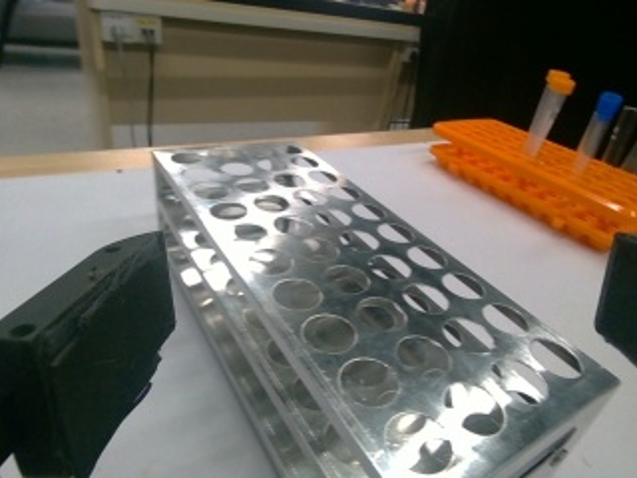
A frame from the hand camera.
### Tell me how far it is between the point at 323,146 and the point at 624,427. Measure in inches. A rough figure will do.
About 18 in

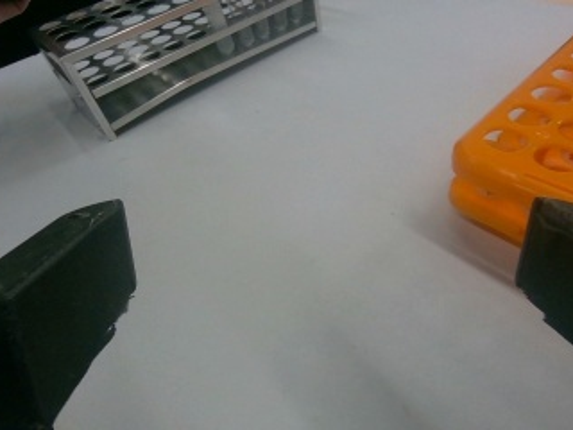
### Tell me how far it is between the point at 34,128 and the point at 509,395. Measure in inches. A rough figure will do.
About 17 in

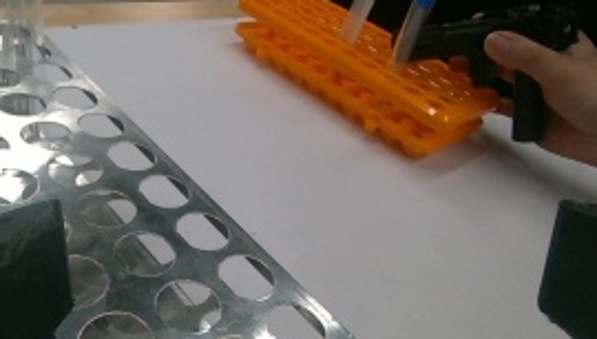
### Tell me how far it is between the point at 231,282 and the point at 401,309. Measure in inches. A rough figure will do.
About 6 in

